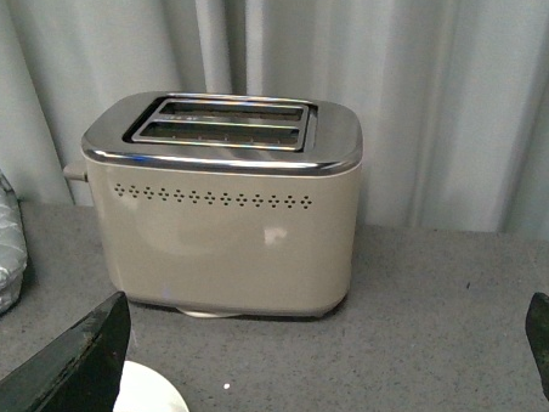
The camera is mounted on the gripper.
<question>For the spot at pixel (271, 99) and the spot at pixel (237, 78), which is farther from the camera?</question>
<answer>spot at pixel (237, 78)</answer>
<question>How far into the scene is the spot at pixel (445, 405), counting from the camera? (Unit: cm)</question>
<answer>40.2</answer>
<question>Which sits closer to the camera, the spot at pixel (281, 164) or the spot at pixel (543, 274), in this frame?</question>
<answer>spot at pixel (281, 164)</answer>
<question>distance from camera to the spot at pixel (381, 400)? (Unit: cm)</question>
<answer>40.8</answer>
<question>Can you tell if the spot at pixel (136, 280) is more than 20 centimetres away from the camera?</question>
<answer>Yes.</answer>
